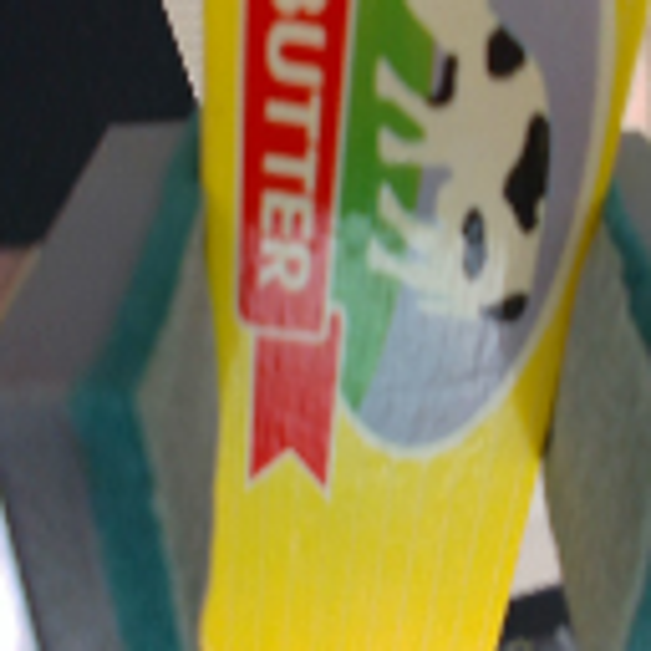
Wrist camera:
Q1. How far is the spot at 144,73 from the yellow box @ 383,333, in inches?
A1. 10.0

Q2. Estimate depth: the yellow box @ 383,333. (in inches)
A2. 3.1

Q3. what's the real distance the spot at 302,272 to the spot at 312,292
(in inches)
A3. 0.1

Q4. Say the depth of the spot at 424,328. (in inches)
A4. 3.1

